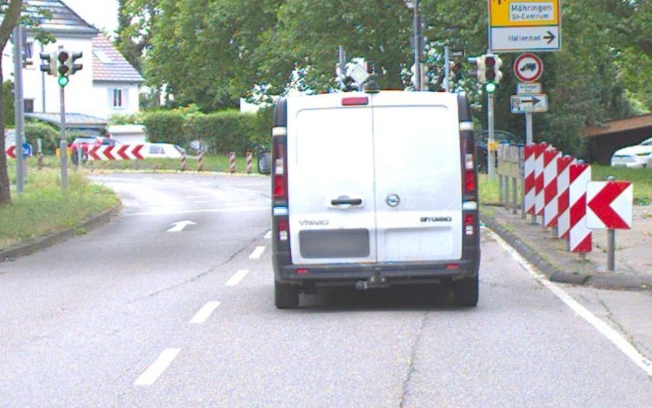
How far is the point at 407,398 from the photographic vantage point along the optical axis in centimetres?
1701

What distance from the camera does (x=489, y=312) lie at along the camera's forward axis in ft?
81.5

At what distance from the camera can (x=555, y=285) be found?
28556 mm

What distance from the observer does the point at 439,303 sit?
85.6ft

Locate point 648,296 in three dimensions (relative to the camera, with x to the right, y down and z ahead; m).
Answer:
(3.05, 0.87, 27.29)

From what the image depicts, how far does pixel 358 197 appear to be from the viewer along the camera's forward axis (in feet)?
81.3

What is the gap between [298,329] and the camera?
23086 millimetres

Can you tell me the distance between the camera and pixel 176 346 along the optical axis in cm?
2149

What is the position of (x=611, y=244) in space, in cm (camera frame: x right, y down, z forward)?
(324, 45, 3278)

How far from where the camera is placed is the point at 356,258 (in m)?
24.8

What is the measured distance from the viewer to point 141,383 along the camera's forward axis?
18274 mm
